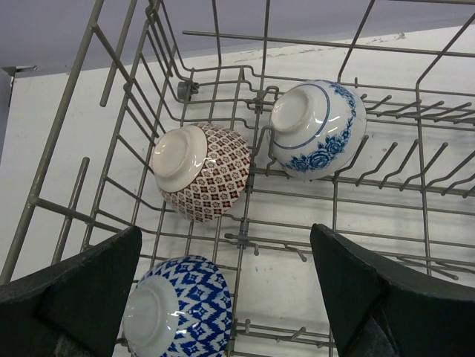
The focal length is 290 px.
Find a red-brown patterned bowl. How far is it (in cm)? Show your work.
Location: (200, 160)
Edge pixels: (190, 125), (217, 216)
Size in pixels = √((217 - 190)² + (216 - 125)²) = 95 px
Physical size ≈ 9.7 cm
Distance from the camera = focal length · physical size / size in pixels = 290 · 9.7 / 95 = 29.6 cm
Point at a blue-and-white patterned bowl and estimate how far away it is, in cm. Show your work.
Location: (317, 120)
Edge pixels: (314, 80), (322, 176)
Size in pixels = √((322 - 314)² + (176 - 80)²) = 96 px
Physical size ≈ 10.3 cm
Distance from the camera = focal length · physical size / size in pixels = 290 · 10.3 / 96 = 31.1 cm
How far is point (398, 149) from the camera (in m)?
0.385
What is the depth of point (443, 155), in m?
0.379
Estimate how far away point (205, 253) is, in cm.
36.2
